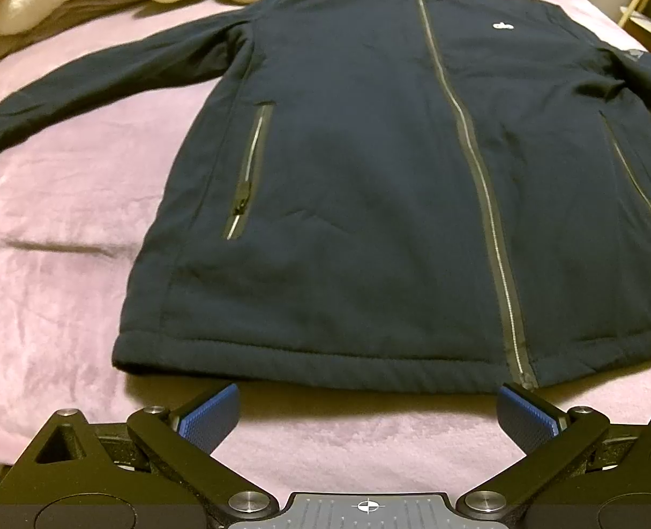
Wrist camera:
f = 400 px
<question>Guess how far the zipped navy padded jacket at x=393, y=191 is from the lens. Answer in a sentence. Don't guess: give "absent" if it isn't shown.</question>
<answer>That's 27.7 cm.</answer>
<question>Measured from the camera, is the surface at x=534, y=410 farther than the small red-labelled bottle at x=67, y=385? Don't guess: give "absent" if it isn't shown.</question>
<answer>absent</answer>
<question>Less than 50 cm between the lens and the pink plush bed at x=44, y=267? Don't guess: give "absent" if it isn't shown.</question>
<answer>Yes</answer>
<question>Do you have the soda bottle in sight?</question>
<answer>No</answer>
